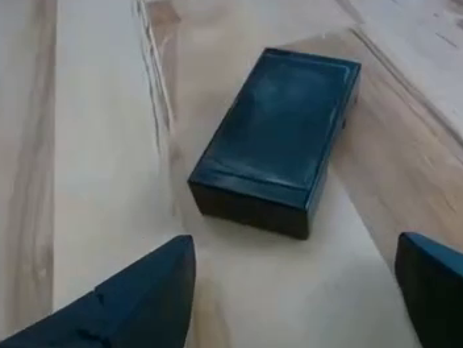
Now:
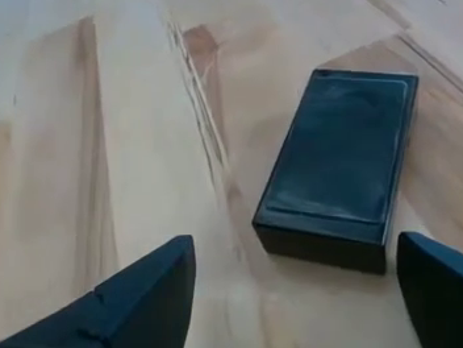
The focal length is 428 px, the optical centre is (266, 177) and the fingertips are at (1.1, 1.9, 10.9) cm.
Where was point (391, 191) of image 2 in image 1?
[321, 162]
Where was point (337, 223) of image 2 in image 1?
[268, 187]
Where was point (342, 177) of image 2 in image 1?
[278, 146]
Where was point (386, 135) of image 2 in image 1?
[324, 113]
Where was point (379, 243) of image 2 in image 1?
[303, 207]
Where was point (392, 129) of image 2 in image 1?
[330, 108]
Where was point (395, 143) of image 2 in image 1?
[330, 120]
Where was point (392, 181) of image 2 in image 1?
[323, 153]
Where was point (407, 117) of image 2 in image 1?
[344, 99]
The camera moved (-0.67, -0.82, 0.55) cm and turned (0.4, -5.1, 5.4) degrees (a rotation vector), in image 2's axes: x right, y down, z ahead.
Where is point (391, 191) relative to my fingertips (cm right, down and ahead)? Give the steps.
Match in image 1: (321, 162)
Lens distortion: small
Without the rotation = (321, 162) rotated by (-0.4, 5.1, -5.4) degrees = (359, 158)
Parallax in y = 158 - 191 = -33 px
Pixels from centre = 158 - 177 = -19 px
Depth = (focal length * move down - pixels from centre * move ahead) / parallax = (428 * (-0.82) - (-19) * 0.55) / (-33) = (-350.96 - (-10.45)) / (-33) = -340.51 / (-33) = 10.3 cm
Right of the camera = (x - centre x) * depth / focal length = (391 - 266) * 10.3 / 428 = 3.0 cm
Down from the camera = (y - centre y) * depth / focal length = (191 - 177) * 10.3 / 428 = 0.3 cm
Offset = (right, down, depth) - fingertips = (3.0, 0.3, 10.3) - (1.1, 1.9, 10.9) = (1.9, -1.6, -0.6) cm
Between the fingers? maybe
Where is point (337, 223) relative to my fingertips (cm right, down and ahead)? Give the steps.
Match in image 1: (268, 187)
Lens distortion: small
Without the rotation = (268, 187) rotated by (-0.4, 5.1, -5.4) degrees = (307, 188)
Parallax in y = 188 - 223 = -35 px
Pixels from centre = 188 - 177 = 11 px
Depth = (focal length * move down - pixels from centre * move ahead) / parallax = (428 * (-0.82) - 11 * 0.55) / (-35) = (-350.96 - 6.05) / (-35) = -357.01 / (-35) = 10.2 cm
Right of the camera = (x - centre x) * depth / focal length = (337 - 266) * 10.2 / 428 = 1.7 cm
Down from the camera = (y - centre y) * depth / focal length = (223 - 177) * 10.2 / 428 = 1.1 cm
Offset = (right, down, depth) - fingertips = (1.7, 1.1, 10.2) - (1.1, 1.9, 10.9) = (0.6, -0.8, -0.7) cm
Between the fingers? yes
